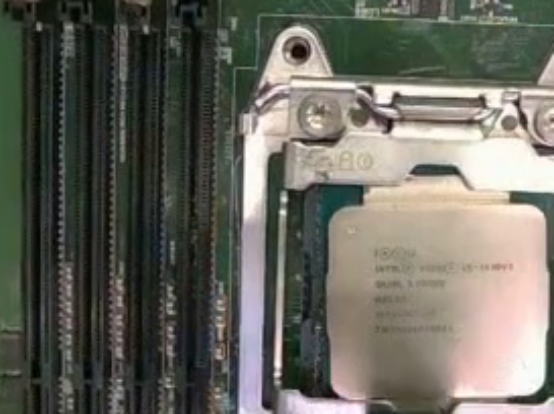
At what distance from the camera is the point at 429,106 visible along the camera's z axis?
6.04 inches

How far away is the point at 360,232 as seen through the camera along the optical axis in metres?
0.16

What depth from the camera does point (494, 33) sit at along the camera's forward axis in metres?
0.16

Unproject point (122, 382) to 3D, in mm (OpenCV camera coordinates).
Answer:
(-31, 35, 171)

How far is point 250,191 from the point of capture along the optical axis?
0.16m

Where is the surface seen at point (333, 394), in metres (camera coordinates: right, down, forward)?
(0.012, 0.037, 0.164)

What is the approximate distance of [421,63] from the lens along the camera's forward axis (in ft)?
0.52

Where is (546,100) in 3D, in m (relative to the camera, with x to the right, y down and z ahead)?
(0.053, -0.021, 0.152)

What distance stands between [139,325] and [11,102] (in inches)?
2.01

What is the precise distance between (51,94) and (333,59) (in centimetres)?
5.5

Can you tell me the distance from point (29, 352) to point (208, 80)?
66 mm

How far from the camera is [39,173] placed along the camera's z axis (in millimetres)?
164

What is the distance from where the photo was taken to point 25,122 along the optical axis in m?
0.16

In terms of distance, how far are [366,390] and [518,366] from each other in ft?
0.10

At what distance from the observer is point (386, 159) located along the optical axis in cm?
15.5

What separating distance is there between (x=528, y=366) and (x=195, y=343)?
0.07 m

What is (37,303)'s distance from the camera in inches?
6.66

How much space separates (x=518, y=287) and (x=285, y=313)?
1.84 inches
